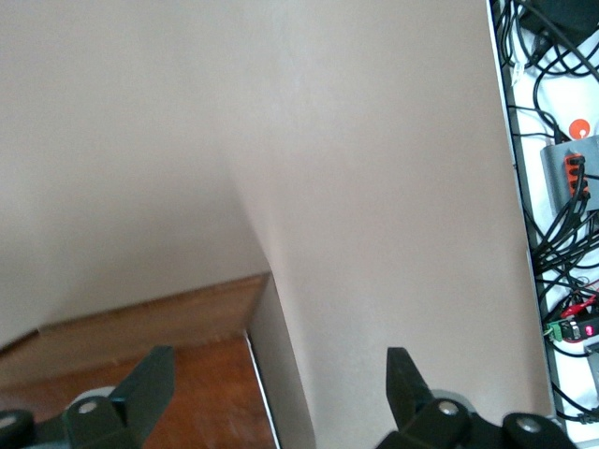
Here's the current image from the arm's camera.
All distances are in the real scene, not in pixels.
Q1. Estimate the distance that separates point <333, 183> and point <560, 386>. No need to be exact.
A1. approx. 18 inches

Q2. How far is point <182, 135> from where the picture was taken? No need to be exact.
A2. approx. 19 inches

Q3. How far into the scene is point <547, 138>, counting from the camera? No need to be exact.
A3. approx. 19 inches

